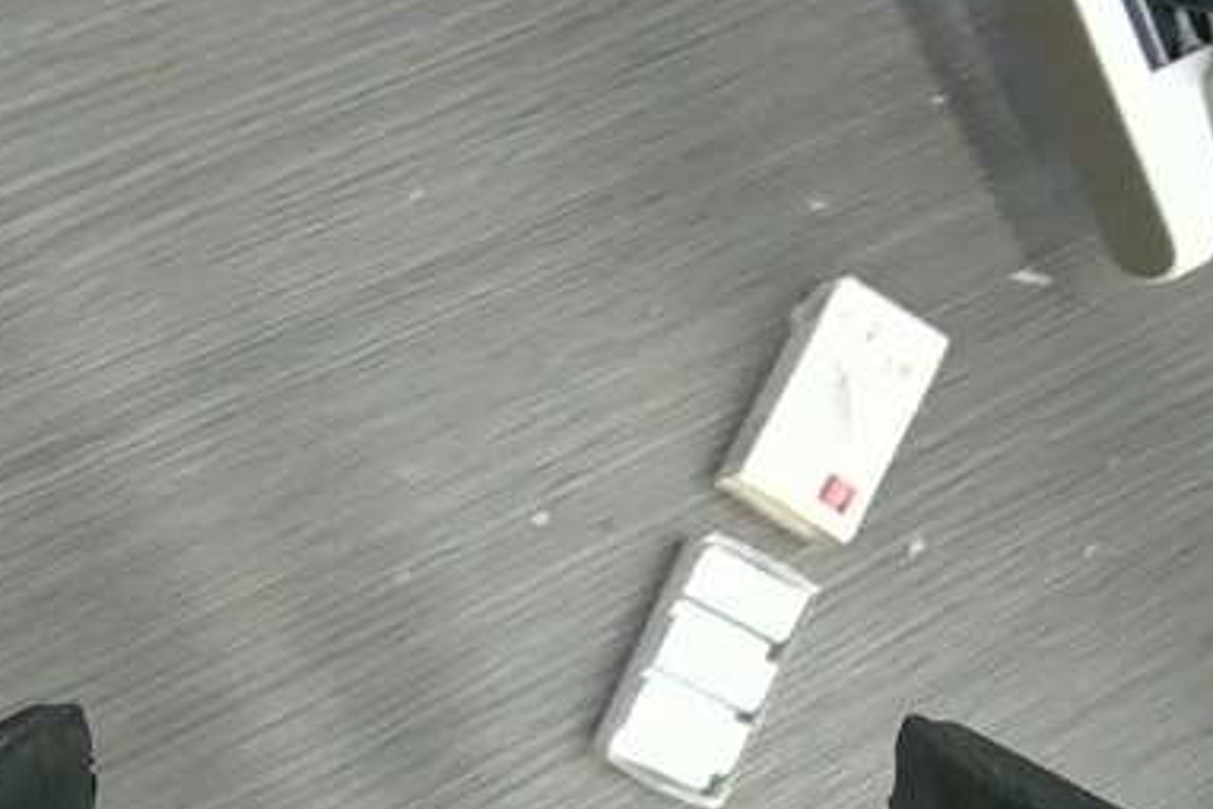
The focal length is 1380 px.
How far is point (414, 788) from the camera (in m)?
0.30
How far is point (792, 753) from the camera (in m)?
0.33
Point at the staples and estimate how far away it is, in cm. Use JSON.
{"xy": [706, 670], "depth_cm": 30.7}
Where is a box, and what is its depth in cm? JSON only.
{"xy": [833, 410], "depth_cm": 31.4}
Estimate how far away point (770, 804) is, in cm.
32.5
